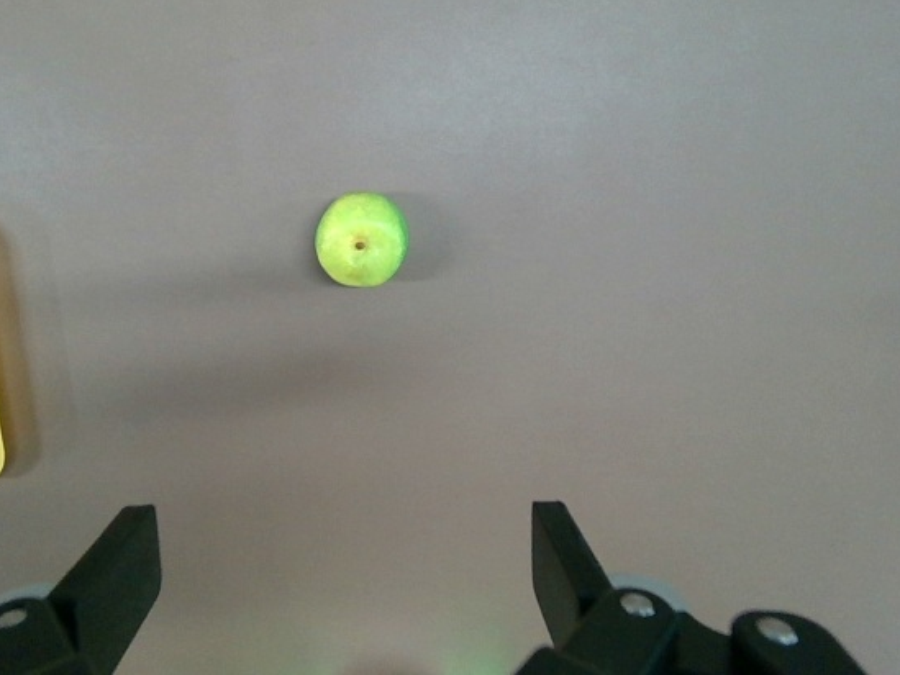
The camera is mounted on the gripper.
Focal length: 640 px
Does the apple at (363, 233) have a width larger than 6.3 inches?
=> No.
